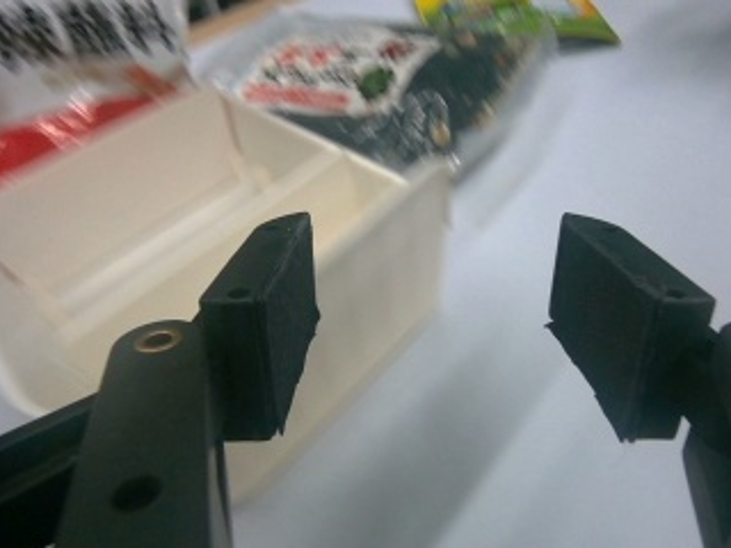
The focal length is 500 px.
Operator: Give me the depth of the red packet located at column 33, row 103. In inches, please. Number only.
Robot: 9.4
Operator: Give me the depth of the surface at column 503, row 147. In inches, please. Number only.
Robot: 12.0
Operator: Give me the depth of the surface at column 640, row 53. In inches, please. Number only.
Robot: 14.5
Operator: Give me the depth of the surface at column 149, row 238. In inches, please. Number only.
Robot: 11.0
Operator: Give me the depth of the surface at column 492, row 464. In inches, please. Number only.
Robot: 6.9
Operator: Give me the depth of the surface at column 537, row 343. In inches, please. Number only.
Robot: 8.2
Operator: So how far away from us is the surface at column 371, row 297 in this picture in inches? Number only.
Robot: 6.5
Operator: Tell me how far into the scene the surface at column 373, row 270 sits, measured from the camera. In inches, please. Number only.
Robot: 6.3
